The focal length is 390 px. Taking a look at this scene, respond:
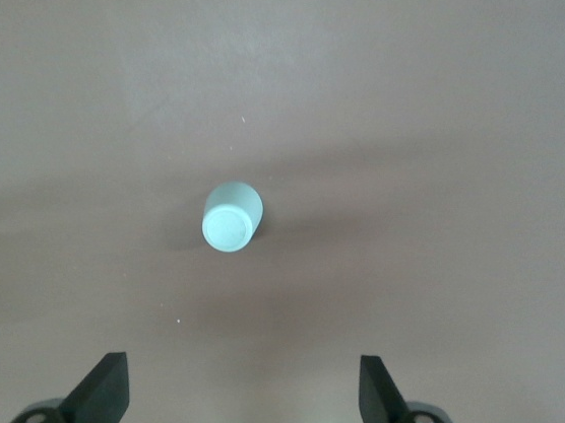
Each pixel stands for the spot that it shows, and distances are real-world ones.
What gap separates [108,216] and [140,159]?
91 millimetres

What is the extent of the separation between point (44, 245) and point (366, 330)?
0.469 metres

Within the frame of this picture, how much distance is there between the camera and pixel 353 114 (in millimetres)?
490

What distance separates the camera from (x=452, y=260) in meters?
0.547

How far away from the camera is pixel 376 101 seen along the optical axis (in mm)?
487

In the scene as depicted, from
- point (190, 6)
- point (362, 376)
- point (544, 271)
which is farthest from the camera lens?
point (544, 271)

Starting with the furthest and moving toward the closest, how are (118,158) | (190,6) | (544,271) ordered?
1. (544,271)
2. (118,158)
3. (190,6)

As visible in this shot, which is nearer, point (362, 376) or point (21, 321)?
point (362, 376)

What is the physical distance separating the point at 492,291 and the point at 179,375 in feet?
1.567

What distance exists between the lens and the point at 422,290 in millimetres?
558

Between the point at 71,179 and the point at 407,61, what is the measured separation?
0.445 metres

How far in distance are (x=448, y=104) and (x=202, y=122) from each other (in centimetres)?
30.4

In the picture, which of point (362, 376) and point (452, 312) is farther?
point (452, 312)

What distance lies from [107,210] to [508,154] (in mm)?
527

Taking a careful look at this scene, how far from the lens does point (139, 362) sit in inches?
22.84

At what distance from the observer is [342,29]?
1.521 ft

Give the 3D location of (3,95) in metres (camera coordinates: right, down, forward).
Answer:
(-0.341, -0.142, 0.472)

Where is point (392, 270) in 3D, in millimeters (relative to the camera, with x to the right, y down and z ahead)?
(153, 82, 549)

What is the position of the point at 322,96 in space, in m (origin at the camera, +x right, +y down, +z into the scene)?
(0.049, -0.140, 0.483)

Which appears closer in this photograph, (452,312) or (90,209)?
(90,209)

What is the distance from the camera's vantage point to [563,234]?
54.0cm

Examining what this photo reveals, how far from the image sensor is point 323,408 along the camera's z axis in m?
0.611

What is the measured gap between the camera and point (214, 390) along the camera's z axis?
0.597m
